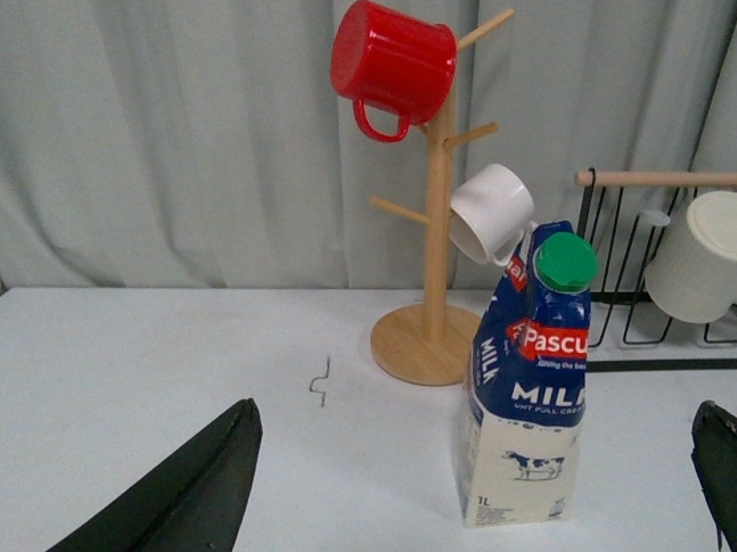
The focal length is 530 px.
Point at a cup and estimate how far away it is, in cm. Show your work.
Position in the image: (393, 60)
Edges: (368, 135), (408, 16)
Apparent size = √((408 - 368)² + (135 - 16)²) = 126 px
Actual size ≈ 8.5 cm
Depth = focal length · actual size / apparent size = 530 · 8.5 / 126 = 35.8 cm
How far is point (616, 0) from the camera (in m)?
0.45
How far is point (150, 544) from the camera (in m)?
0.07
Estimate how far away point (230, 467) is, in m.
0.09
